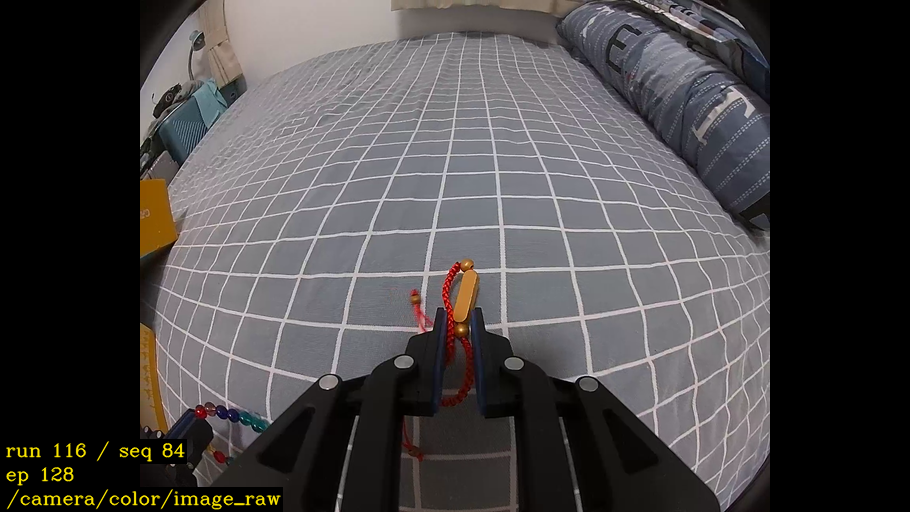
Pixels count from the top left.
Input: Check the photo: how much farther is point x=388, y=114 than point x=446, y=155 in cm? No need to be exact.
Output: 8 centimeters.
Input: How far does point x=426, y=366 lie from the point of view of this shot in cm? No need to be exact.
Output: 8 centimeters.
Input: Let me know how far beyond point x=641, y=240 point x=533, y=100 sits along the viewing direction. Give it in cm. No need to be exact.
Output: 19 centimeters.
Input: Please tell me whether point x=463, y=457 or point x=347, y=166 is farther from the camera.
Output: Point x=347, y=166.
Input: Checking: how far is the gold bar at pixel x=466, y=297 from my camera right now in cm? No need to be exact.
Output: 13 centimeters.
